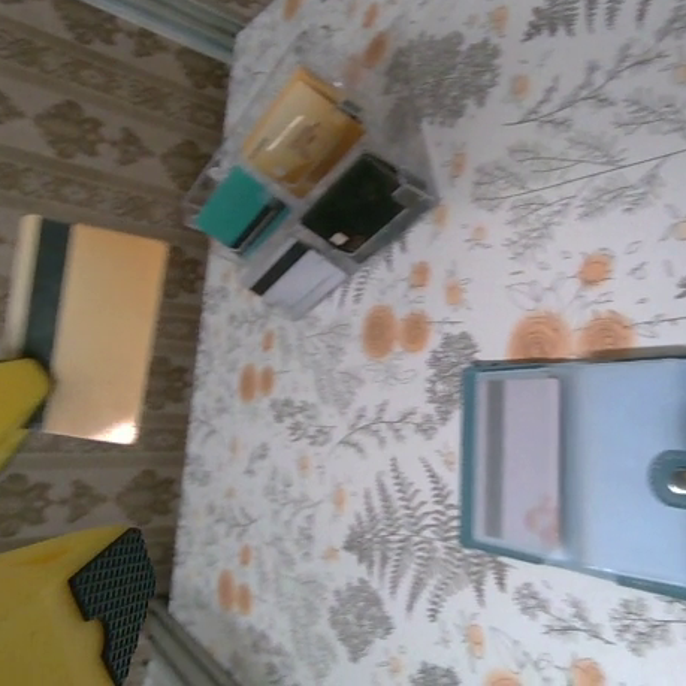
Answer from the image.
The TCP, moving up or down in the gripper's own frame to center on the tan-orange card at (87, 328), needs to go 3cm down.
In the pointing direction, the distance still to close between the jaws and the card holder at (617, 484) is 14cm.
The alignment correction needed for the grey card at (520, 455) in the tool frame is 5cm right and 12cm down.
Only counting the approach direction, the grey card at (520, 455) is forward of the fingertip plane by 18cm.
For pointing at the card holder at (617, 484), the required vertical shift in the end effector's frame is down.
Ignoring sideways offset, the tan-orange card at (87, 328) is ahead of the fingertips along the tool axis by 14cm.
